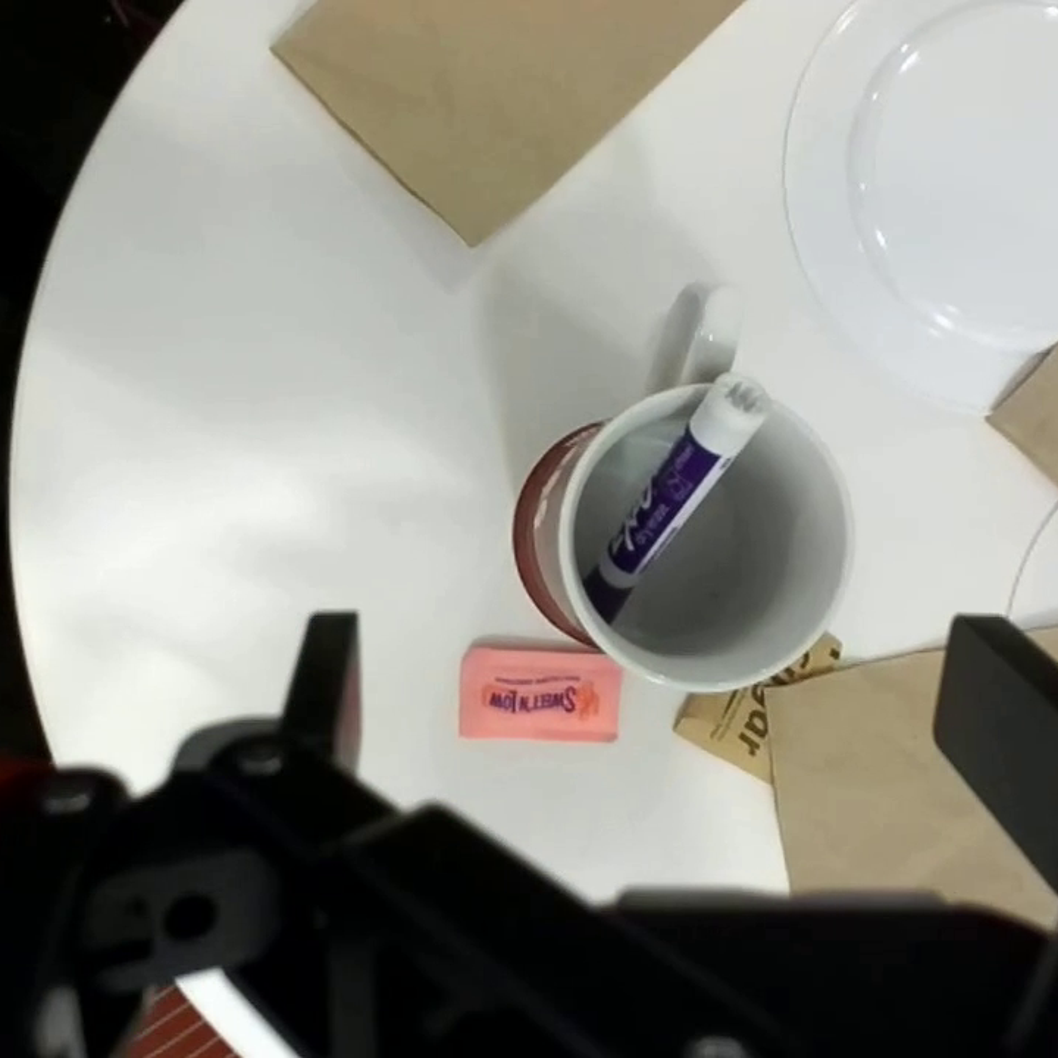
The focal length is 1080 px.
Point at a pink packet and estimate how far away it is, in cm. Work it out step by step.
Location: (541, 692)
Endpoints: (458, 689), (620, 694)
Span in pixels = √((620 − 458)² + (694 − 689)²) = 162 px
Actual span ≈ 6.4 cm
Distance from the camera = focal length × actual span / span in pixels = 1080 × 6.4 / 162 = 42.7 cm
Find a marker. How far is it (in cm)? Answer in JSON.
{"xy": [667, 503], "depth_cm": 33.7}
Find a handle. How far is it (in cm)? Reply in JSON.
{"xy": [713, 334], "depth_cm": 33.5}
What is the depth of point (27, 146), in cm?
112.3
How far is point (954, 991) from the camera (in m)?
0.085
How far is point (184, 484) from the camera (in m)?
0.402
